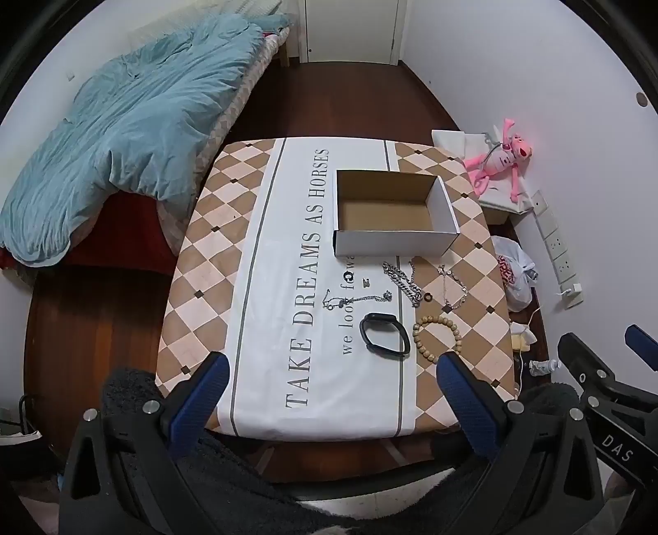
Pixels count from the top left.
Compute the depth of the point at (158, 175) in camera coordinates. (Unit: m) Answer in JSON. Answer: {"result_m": 0.377}
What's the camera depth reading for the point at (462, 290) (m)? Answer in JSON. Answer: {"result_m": 0.371}
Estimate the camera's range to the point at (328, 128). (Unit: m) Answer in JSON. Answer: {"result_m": 1.227}
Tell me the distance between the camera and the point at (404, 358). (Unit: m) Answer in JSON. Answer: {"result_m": 0.330}
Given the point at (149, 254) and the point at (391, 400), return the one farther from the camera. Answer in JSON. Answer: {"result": "point at (149, 254)"}
